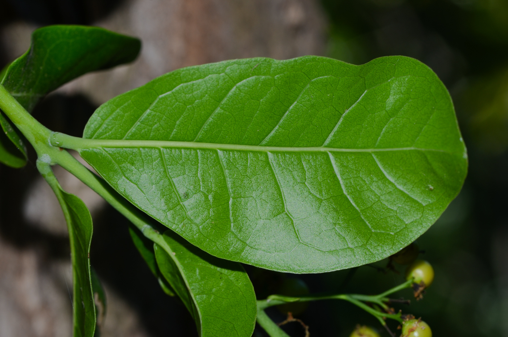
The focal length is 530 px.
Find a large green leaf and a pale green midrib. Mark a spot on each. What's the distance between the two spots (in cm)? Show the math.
Large green leaf: at (287, 156), depth ≈ 11.1 cm
Pale green midrib: at (191, 144), depth ≈ 11.2 cm
Gap in the image plane ≈ 2.0 cm
Depth gap = 11.2 - 11.1 = 0.1 cm
Total distance = √(gap in the image plane² + depth gap²) = √(2.0² + 0.1²) = 2.0 cm
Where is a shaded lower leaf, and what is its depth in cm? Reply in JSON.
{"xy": [150, 258], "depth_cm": 13.4}
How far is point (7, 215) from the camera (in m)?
0.196
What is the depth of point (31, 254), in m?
0.199
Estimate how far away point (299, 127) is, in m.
0.111
